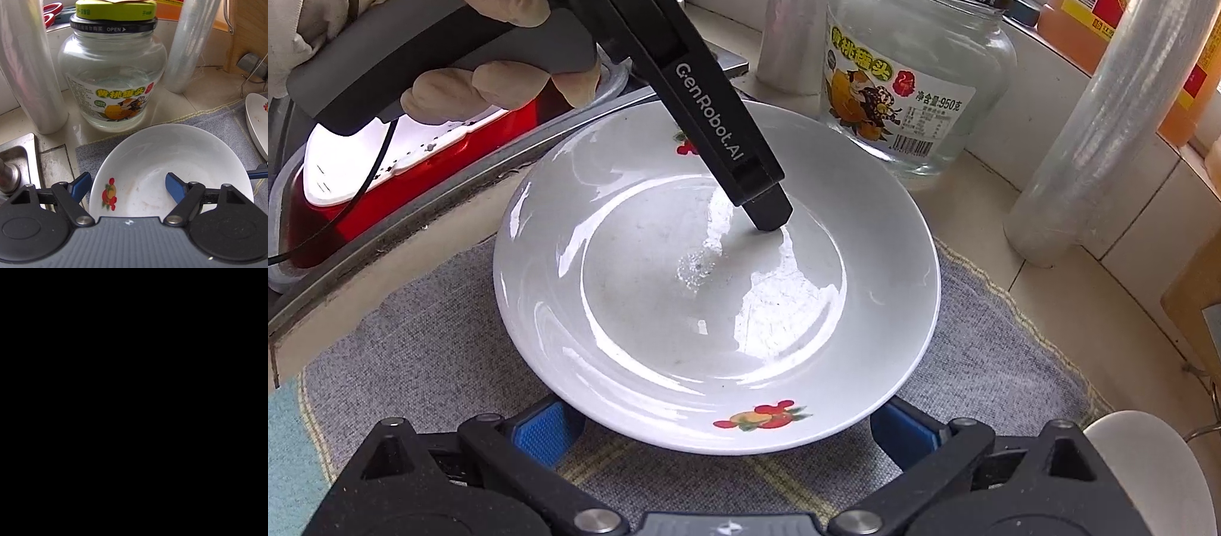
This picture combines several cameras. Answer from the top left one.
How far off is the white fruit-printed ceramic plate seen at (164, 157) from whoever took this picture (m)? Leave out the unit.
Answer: 0.171
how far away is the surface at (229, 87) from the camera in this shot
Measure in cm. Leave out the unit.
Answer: 29.3
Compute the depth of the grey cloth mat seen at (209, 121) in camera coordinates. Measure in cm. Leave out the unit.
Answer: 21.7
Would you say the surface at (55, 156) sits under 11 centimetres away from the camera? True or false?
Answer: False
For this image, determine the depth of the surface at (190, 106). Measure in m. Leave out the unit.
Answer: 0.241
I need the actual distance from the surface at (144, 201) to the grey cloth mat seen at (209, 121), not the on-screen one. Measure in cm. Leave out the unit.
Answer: 15.3
